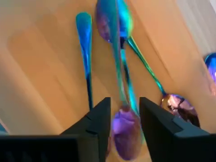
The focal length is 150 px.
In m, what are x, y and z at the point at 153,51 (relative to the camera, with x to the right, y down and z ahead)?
(0.060, -0.038, 0.189)

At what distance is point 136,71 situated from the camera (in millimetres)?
192

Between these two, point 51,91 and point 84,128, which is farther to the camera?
point 51,91

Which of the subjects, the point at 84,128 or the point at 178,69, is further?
the point at 178,69

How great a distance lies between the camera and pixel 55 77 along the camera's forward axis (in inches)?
7.68

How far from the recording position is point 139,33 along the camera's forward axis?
0.186m

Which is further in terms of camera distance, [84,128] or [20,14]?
[20,14]

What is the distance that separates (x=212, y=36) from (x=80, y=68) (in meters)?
0.179

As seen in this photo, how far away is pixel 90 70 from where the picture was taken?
0.191 m

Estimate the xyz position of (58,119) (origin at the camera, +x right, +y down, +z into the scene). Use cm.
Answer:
(-6.7, 5.2, 20.3)

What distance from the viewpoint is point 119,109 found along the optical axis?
0.651 ft

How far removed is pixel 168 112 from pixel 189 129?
0.018 meters

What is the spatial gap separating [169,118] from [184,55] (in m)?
0.147

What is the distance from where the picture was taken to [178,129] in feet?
0.201

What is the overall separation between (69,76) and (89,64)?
0.031 metres

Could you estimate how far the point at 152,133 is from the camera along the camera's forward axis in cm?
8.0

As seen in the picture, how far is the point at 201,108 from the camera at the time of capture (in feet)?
0.636
